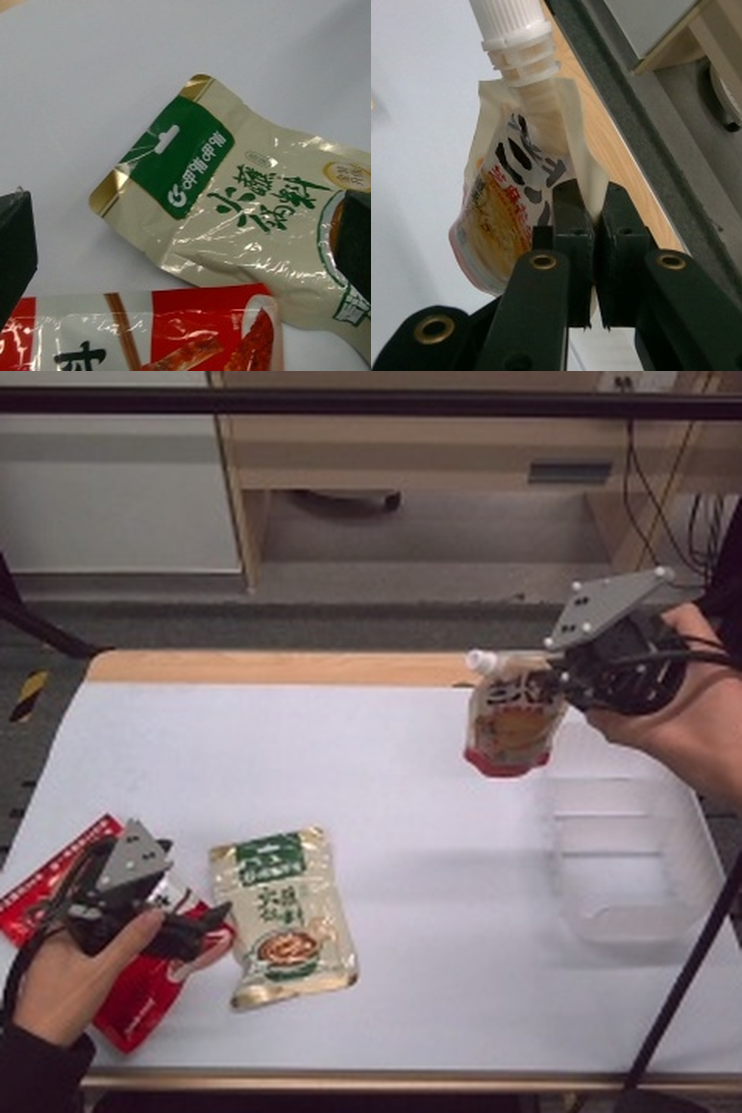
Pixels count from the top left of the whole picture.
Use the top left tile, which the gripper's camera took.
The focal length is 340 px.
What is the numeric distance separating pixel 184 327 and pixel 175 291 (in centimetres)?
1.7

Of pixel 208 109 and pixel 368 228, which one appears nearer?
pixel 368 228

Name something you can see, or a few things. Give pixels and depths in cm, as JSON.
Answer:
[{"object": "red snack packet", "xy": [146, 331], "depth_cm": 14.7}, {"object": "green-and-cream sauce packet", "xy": [252, 224], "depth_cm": 18.5}]

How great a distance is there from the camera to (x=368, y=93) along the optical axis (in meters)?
0.251

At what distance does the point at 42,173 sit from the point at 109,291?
95 millimetres

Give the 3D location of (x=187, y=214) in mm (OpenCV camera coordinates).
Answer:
(1, 16, 192)

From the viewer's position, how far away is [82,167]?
0.220 m

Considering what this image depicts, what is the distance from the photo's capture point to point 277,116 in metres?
0.241

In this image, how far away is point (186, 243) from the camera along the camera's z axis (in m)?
0.182

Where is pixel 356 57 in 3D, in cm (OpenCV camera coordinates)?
(13.1, -9.8, 27.3)

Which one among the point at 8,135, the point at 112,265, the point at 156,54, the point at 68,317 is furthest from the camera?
the point at 156,54

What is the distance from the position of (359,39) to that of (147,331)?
0.278 meters

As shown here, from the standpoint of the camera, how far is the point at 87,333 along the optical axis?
0.150m

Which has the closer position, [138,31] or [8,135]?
[8,135]

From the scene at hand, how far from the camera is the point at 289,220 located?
0.182 meters

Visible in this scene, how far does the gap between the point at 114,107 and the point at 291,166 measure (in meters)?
0.132

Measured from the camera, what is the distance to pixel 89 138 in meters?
0.234

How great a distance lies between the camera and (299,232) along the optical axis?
17.5cm
